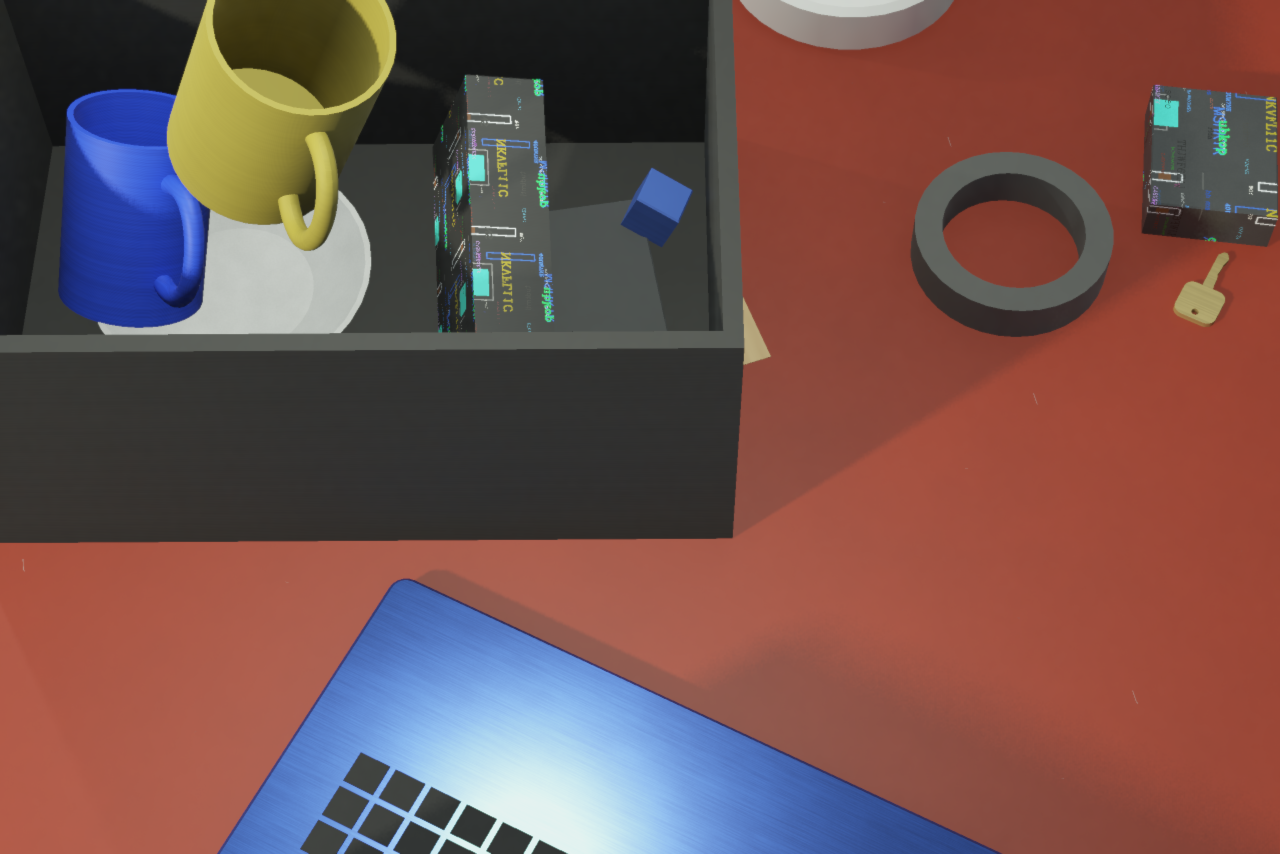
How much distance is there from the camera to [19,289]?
1235mm

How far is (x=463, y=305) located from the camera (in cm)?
114.8

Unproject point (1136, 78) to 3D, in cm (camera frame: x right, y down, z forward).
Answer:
(28.2, -19.8, 133.5)

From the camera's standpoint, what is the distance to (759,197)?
50.82 inches

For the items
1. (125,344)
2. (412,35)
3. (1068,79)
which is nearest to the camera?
(125,344)

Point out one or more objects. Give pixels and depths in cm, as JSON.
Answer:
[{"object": "box", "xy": [1210, 166], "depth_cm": 126.6}]

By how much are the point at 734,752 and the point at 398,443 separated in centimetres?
21.3

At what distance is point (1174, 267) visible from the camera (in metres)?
1.265

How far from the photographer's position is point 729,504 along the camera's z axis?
1.148 meters

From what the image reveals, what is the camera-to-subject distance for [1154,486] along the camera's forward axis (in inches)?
46.94

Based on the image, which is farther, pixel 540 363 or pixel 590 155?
pixel 590 155

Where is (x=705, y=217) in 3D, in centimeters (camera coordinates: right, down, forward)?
(3.6, -11.4, 128.0)

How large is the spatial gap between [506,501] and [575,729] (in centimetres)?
11.7

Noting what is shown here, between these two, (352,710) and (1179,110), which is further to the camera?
(1179,110)

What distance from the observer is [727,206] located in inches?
42.29

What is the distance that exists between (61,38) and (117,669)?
33.8 centimetres

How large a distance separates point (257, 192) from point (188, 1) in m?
0.158

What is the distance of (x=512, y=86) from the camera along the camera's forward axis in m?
1.164
